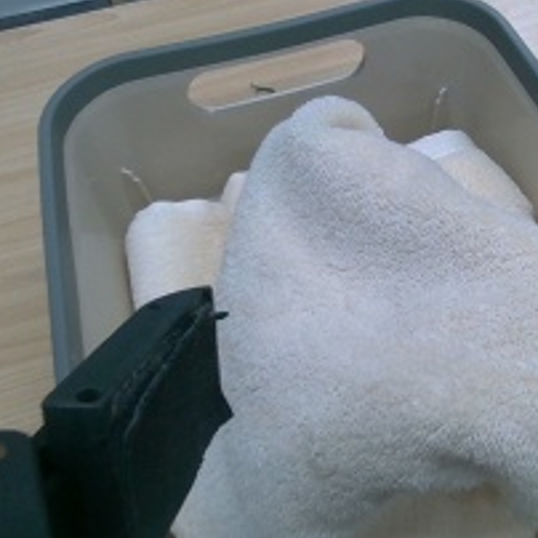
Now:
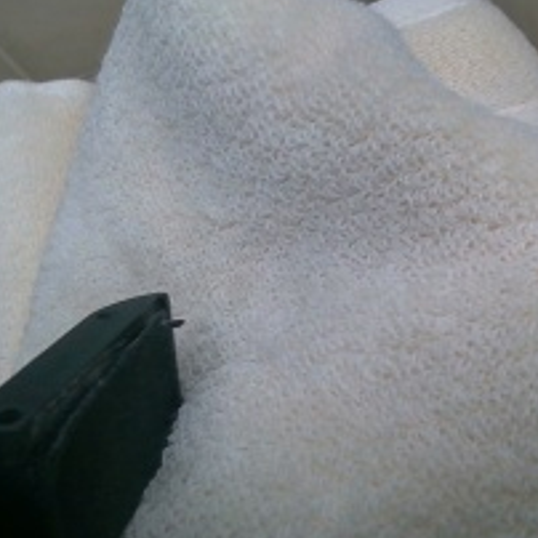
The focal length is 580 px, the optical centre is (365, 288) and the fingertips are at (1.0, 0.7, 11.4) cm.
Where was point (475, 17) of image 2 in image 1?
[469, 156]
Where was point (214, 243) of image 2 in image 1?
[334, 279]
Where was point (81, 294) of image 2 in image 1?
[246, 312]
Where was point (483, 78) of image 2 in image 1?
[478, 194]
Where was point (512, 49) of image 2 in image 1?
[495, 176]
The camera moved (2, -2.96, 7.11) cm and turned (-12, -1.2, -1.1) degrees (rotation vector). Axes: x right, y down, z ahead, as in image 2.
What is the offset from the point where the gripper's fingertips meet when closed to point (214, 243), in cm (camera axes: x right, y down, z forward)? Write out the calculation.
Match in image 1: (334, 279)
Lens distortion: small
With the camera's turn undone = (334, 279) rotated by (12, 1.2, 1.1) degrees = (347, 155)
Shift in x = 347 - 214 = 133 px
Pixels from centre = 347 - 365 = -18 px
Depth = (focal length · move right - pixels from centre · move ahead) / shift = (580 · 2 - (-18) · 7.11) / 133 = (1160 - (-127.98)) / 133 = 1287.98 / 133 = 9.7 cm
Right of the camera = (x - centre x) · depth / focal length = (214 - 365) · 9.7 / 580 = -2.5 cm
Down from the camera = (y - centre y) · depth / focal length = (243 - 288) · 9.7 / 580 = -0.8 cm
From the fingertips = (right, down, depth) - fingertips = (-2.5, -0.8, 9.7) - (1.0, 0.7, 11.4) = (-3.5, -1.5, -1.7) cm
Would the fingertips close on that exact spot? no
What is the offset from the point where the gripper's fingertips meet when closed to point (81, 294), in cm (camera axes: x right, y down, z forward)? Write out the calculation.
Match in image 1: (246, 312)
Lens distortion: small
With the camera's turn undone = (246, 312) rotated by (12, 1.2, 1.1) degrees = (258, 188)
Shift in x = 258 - 81 = 177 px
Pixels from centre = 258 - 365 = -107 px
Depth = (focal length · move right - pixels from centre · move ahead) / shift = (580 · 2 - (-107) · 7.11) / 177 = (1160 - (-760.77)) / 177 = 1920.77 / 177 = 10.9 cm
Right of the camera = (x - centre x) · depth / focal length = (81 - 365) · 10.9 / 580 = -5.3 cm
Down from the camera = (y - centre y) · depth / focal length = (294 - 288) · 10.9 / 580 = 0.1 cm
From the fingertips = (right, down, depth) - fingertips = (-5.3, 0.1, 10.9) - (1.0, 0.7, 11.4) = (-6.3, -0.6, -0.5) cm
Would the fingertips close on that exact spot? no
